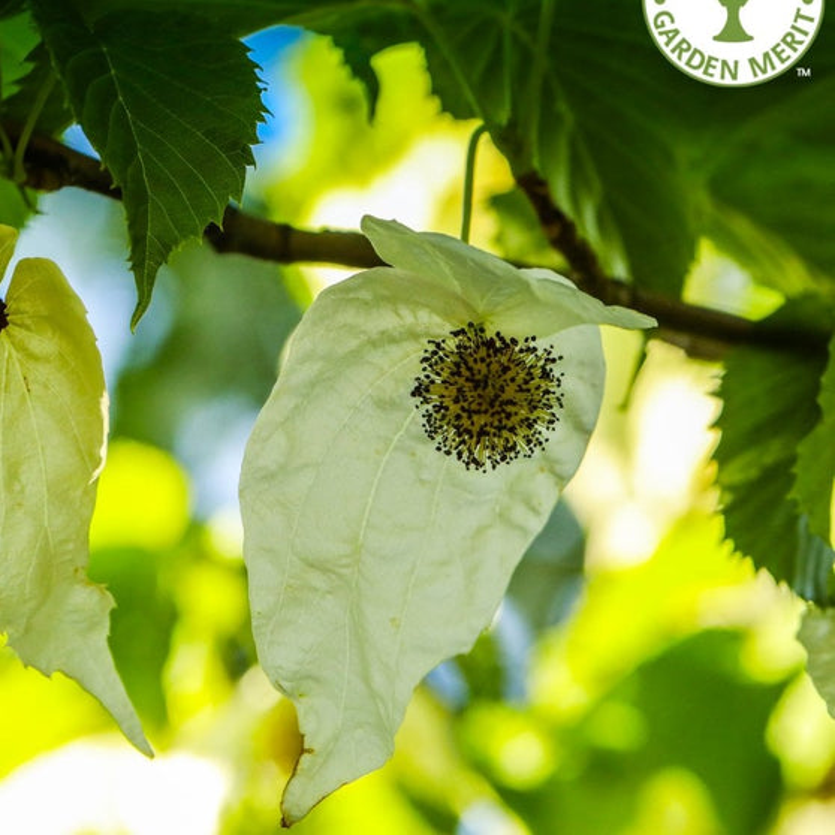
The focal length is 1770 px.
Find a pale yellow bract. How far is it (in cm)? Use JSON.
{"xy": [392, 496], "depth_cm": 36.7}
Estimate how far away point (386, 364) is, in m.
0.372
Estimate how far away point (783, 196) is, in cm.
52.2
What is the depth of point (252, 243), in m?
0.427
